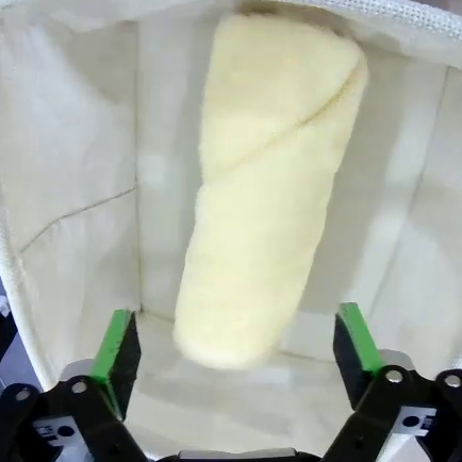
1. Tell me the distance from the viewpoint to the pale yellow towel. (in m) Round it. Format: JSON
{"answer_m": 0.18}
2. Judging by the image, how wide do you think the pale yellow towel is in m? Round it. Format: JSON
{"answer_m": 0.07}
